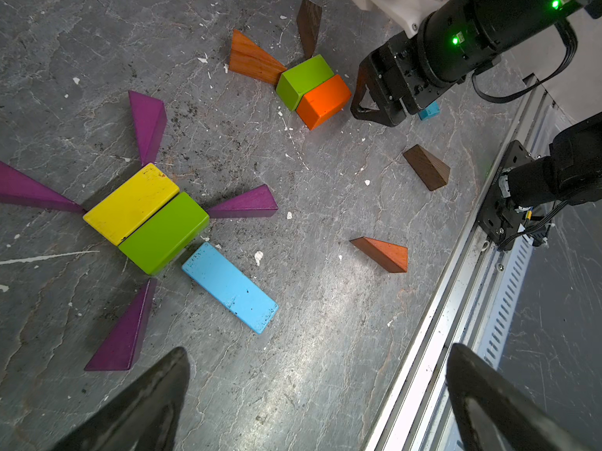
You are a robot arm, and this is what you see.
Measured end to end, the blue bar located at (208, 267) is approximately 8.5cm.
